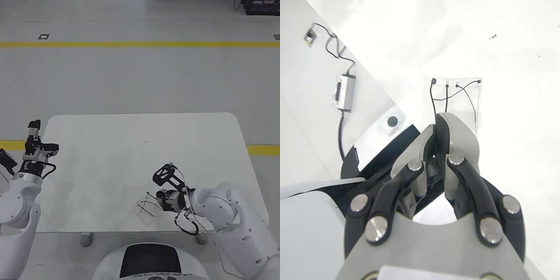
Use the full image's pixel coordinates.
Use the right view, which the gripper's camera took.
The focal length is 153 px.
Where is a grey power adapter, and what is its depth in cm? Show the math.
Position in the image: (342, 93)
Endpoints: (341, 111), (346, 75)
Size in the image = √((346 − 341)² + (111 − 75)²) = 36 px
Physical size ≈ 26.8 cm
Depth = focal length × physical size / size in the image = 153 × 26.8 / 36 = 113.9 cm
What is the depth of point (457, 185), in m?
0.08
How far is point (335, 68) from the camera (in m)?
1.23
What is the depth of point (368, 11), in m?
0.33
